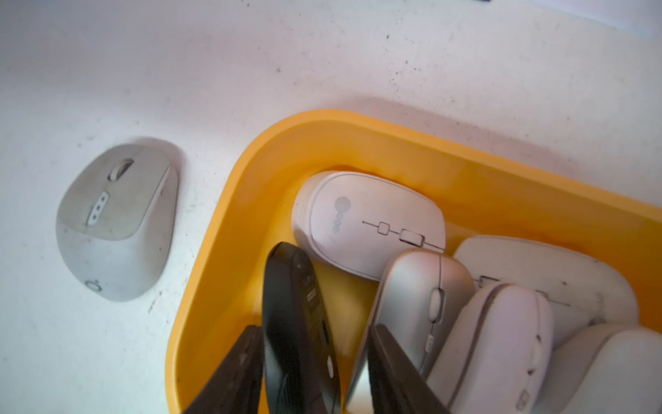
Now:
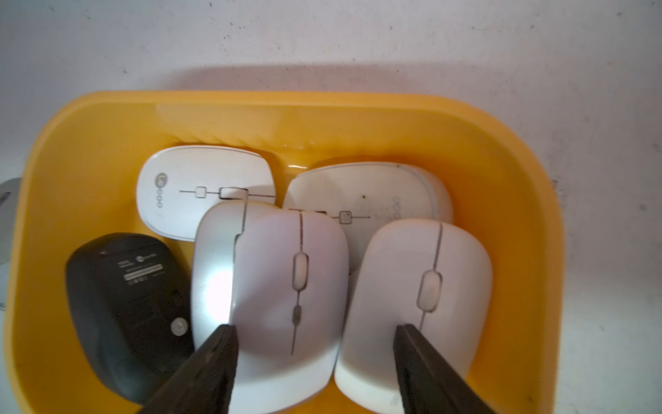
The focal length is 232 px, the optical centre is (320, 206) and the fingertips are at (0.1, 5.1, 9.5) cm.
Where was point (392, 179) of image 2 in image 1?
[594, 274]
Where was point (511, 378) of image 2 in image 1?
out of view
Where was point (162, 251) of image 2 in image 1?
[313, 274]
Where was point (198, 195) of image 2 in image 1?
[380, 230]
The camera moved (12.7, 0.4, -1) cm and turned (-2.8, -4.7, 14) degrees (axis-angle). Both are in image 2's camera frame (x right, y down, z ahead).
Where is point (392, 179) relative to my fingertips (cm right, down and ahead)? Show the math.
Same point in image 1: (594, 274)
Lens distortion: small
With the camera's turn undone = (594, 274) rotated by (2.8, 4.7, -14) degrees = (651, 191)
Disparity in x = 651 - 392 = 259 px
Pixels from centre = 651 - 320 = 331 px
Depth = (focal length · move right - pixels from centre · move ahead) / disparity = (232 · 12.7 - 331 · (-1)) / 259 = (2946.4 - (-331)) / 259 = 3277.4 / 259 = 12.7 cm
Right of the camera = (x - centre x) · depth / focal length = (392 - 320) · 12.7 / 232 = 3.9 cm
Down from the camera = (y - centre y) · depth / focal length = (179 - 206) · 12.7 / 232 = -1.5 cm
From the fingertips = (right, down, depth) - fingertips = (3.9, -1.5, 12.7) - (0.1, 5.1, 9.5) = (3.8, -6.6, 3.2) cm
Between the fingers? no
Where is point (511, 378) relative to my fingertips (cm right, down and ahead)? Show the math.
Same point in image 1: out of view, so can't triangulate
Depth ≈ 8.5 cm
Right of the camera ≈ 7.0 cm
Down from the camera ≈ 5.9 cm
From the fingertips = (right, down, depth) - fingertips = (7.0, 5.9, 8.5) - (0.1, 5.1, 9.5) = (6.9, 0.8, -1.0) cm
Between the fingers? no
